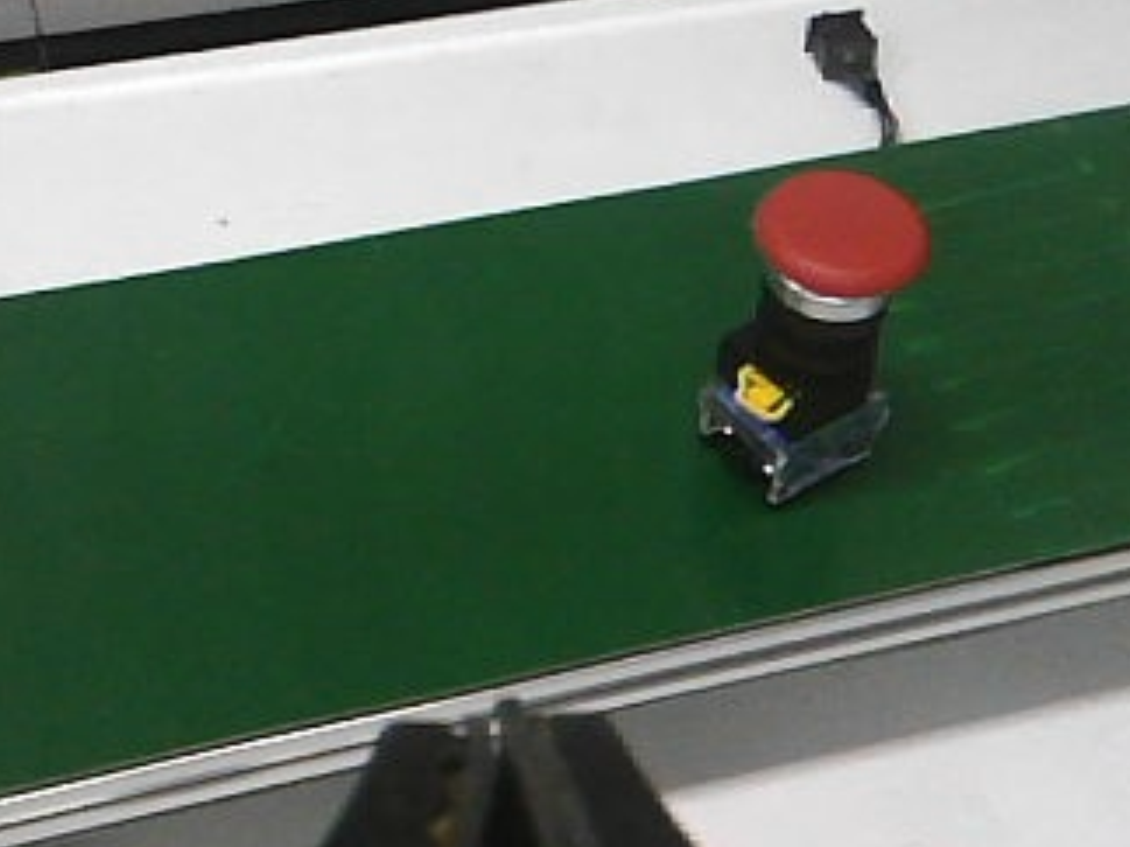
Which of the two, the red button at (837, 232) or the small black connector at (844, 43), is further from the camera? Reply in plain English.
That's the small black connector.

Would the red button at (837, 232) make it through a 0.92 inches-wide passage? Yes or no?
no

